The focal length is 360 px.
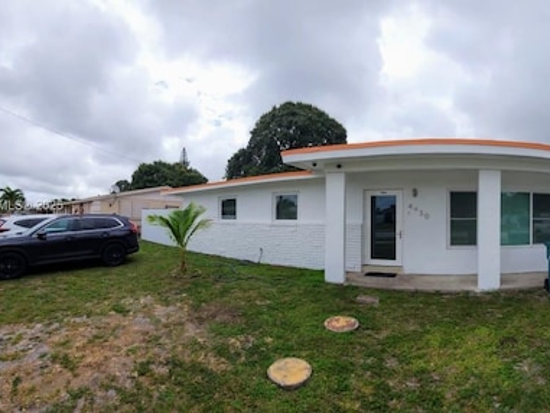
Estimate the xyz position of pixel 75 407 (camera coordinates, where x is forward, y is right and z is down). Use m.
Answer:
(3.98, -1.92, 2.00)

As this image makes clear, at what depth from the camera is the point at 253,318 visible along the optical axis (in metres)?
5.89

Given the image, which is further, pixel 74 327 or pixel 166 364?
pixel 74 327

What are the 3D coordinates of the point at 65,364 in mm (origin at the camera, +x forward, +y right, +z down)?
(4818, -2430, 1891)

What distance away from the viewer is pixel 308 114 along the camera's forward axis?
2851 centimetres

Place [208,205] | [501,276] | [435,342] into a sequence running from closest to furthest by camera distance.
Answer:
[435,342], [501,276], [208,205]

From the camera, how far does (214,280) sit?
8465 mm

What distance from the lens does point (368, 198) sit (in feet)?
28.4

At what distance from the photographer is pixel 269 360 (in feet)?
14.9

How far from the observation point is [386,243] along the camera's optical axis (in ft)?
28.1

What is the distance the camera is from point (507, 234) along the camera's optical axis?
301 inches

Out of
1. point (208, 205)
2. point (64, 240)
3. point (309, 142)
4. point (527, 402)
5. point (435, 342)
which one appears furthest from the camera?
point (309, 142)

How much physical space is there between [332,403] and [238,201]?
8981mm

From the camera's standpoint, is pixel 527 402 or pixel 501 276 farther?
pixel 501 276

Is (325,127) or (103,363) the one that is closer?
(103,363)

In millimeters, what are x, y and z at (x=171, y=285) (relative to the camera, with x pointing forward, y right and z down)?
(8285, -2153, 1700)

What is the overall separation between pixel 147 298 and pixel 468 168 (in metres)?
6.71

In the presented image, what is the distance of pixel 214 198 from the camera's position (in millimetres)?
13486

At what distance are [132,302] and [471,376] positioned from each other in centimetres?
582

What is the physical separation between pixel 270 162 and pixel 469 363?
84.3 ft

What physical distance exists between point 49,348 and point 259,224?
6.46 metres

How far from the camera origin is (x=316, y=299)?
664 cm

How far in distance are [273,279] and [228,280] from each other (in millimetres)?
996
